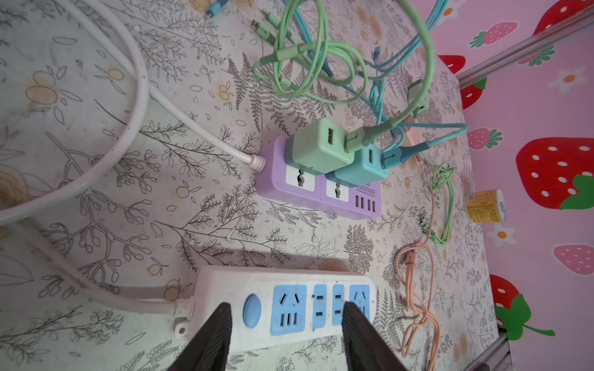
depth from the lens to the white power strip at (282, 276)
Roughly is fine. 0.17 meters
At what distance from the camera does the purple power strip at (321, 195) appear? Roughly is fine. 0.21 meters
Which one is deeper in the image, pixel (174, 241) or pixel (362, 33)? pixel (362, 33)
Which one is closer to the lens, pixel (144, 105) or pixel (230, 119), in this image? pixel (144, 105)
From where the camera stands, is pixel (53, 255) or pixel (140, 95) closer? pixel (53, 255)
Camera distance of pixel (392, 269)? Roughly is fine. 0.31 meters
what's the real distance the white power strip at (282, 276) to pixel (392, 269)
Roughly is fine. 0.22 meters
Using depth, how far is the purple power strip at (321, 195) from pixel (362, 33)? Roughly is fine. 0.32 meters
